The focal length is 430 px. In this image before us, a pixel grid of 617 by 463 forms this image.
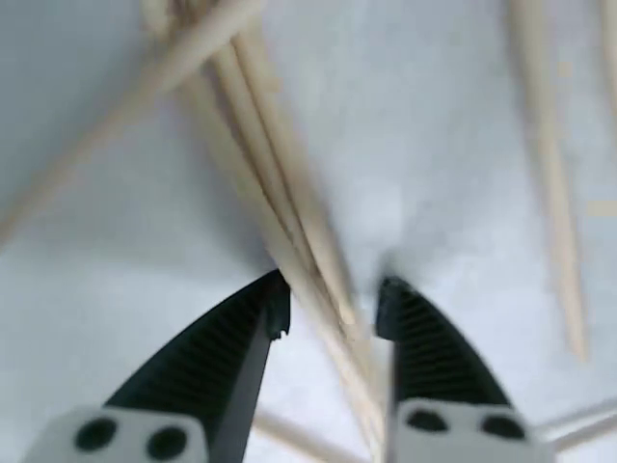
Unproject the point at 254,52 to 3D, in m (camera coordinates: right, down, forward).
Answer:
(-0.014, -0.041, 0.100)

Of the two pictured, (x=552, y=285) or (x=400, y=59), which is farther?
(x=552, y=285)

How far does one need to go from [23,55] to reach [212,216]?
56 millimetres

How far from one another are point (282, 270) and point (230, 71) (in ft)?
0.18

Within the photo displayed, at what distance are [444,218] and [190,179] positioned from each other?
70 mm

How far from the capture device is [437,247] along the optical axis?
0.12m

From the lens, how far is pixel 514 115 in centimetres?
10.6

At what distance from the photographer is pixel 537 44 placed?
9.8 centimetres

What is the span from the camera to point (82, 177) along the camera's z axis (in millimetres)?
114

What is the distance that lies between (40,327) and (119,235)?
0.155 ft

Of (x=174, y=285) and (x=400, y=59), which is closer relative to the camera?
(x=400, y=59)

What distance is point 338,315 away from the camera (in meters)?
0.14

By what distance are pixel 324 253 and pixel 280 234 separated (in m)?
0.01

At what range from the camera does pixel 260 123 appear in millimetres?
108

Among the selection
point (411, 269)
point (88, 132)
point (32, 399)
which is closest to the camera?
point (88, 132)

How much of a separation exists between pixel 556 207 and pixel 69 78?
12.7 centimetres

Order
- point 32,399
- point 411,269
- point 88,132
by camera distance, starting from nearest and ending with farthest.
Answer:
point 88,132 → point 411,269 → point 32,399

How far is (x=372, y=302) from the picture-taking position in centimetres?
13.7

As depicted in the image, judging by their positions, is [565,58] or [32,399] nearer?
[565,58]

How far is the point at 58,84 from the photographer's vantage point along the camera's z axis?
102 mm

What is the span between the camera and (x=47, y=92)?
10.3 centimetres

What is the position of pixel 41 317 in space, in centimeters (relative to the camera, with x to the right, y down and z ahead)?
(-8.6, 2.7, 13.8)

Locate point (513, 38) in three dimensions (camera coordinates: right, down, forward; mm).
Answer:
(44, -43, 98)
